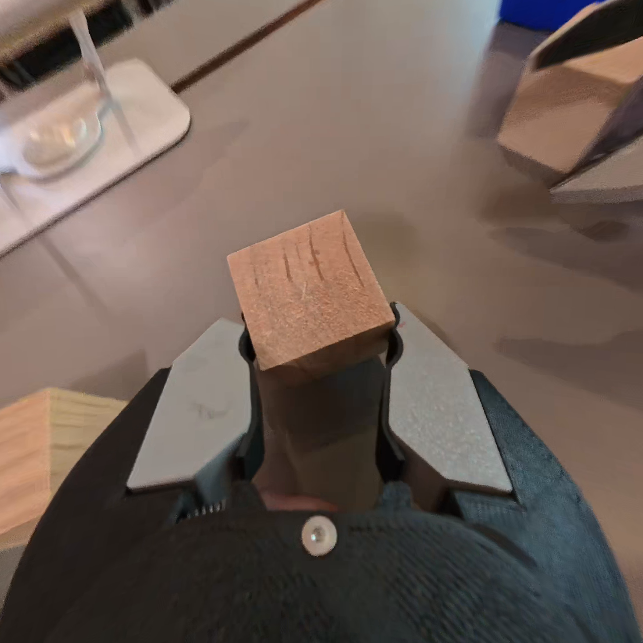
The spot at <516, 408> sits 0.141 metres from the camera.
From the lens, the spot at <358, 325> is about 0.103 metres away.
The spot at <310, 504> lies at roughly 0.138 metres from the camera.
